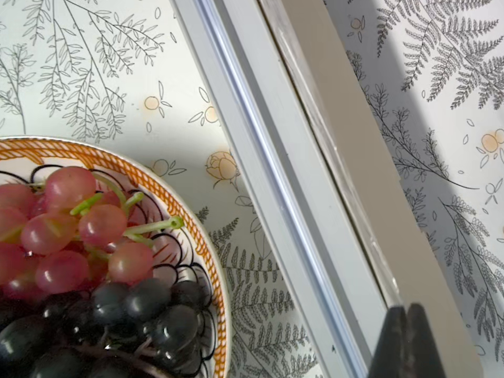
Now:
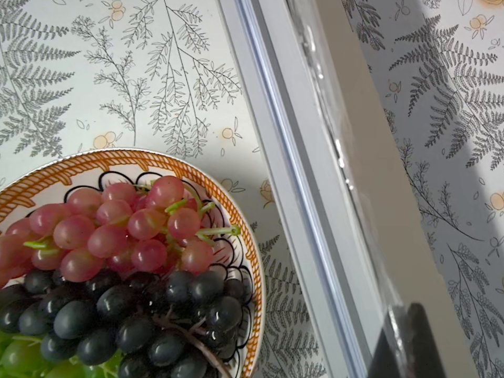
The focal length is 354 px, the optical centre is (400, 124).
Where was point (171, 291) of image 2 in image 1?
[101, 311]
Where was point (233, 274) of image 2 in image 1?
[185, 274]
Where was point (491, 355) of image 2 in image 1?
[498, 310]
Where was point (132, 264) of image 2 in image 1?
[39, 287]
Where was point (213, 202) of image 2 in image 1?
[141, 192]
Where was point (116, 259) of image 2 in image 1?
[16, 284]
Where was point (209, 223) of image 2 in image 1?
[143, 218]
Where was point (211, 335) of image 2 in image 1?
[164, 355]
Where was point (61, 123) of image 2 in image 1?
out of view
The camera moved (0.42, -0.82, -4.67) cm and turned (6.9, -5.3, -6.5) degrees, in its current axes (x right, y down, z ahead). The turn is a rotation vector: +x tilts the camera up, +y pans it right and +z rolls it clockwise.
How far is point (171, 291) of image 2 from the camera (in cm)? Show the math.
Same point in image 1: (101, 311)
Lens distortion: small, but non-square pixels can throw off triangulation
Estimated depth ≈ 21.4 cm
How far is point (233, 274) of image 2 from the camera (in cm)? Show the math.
Same point in image 1: (185, 274)
Lens distortion: small, but non-square pixels can throw off triangulation
Estimated depth ≈ 24.2 cm
